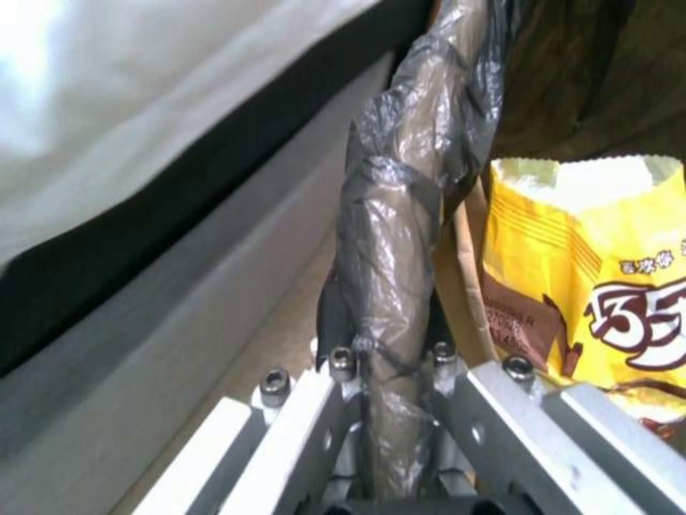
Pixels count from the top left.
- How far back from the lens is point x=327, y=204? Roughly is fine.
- Roughly 46 cm.
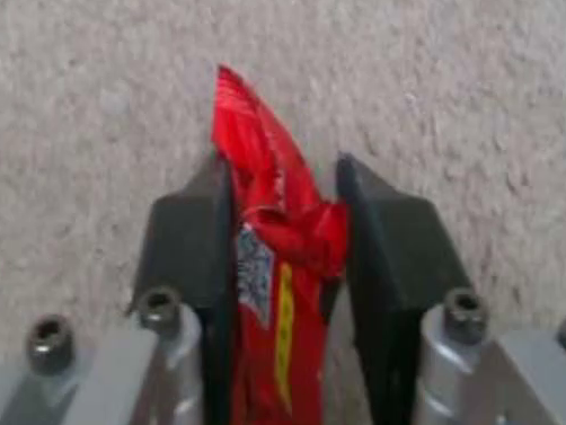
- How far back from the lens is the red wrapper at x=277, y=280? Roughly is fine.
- Roughly 11 cm.
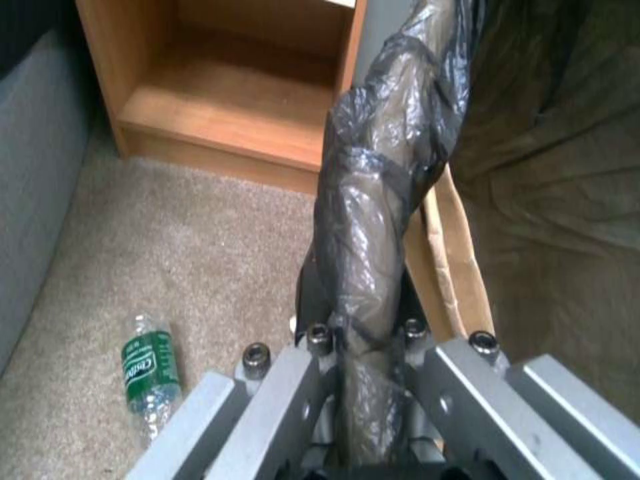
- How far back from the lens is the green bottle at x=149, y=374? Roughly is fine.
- Roughly 41 cm.
